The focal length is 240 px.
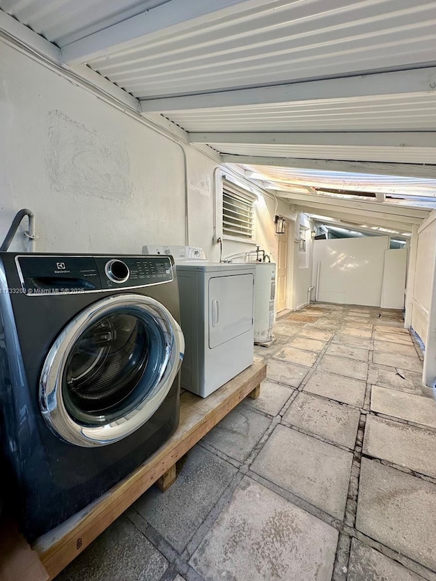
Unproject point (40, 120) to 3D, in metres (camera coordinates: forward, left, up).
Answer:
(1.44, 1.08, 1.04)

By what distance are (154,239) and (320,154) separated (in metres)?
1.80

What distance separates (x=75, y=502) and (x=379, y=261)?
7657 millimetres

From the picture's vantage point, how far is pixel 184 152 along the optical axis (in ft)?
8.23

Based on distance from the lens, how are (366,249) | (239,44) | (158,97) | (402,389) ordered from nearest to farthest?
1. (239,44)
2. (158,97)
3. (402,389)
4. (366,249)

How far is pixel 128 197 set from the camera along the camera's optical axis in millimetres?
1987

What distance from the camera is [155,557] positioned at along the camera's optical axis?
104cm

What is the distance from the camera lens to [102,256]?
3.30 ft

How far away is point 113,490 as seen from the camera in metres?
1.04

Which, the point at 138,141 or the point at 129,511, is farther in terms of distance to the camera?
the point at 138,141

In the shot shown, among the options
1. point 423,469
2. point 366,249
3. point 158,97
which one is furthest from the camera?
point 366,249

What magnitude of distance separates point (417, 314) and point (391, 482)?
11.7 feet

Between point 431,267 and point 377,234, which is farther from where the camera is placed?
point 377,234

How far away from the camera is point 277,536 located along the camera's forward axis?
1.12m

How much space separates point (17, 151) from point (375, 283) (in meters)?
7.64

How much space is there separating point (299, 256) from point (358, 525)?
568cm

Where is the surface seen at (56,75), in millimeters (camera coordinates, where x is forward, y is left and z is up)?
(1494, 1020, 1353)

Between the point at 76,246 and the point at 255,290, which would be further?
the point at 255,290

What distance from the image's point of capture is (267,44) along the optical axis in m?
1.17

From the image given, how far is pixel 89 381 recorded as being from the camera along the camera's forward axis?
1.14m

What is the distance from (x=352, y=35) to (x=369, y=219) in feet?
15.4

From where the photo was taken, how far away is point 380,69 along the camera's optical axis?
1203 mm

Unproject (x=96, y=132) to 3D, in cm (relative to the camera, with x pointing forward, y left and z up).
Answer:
(174, 89, 116)
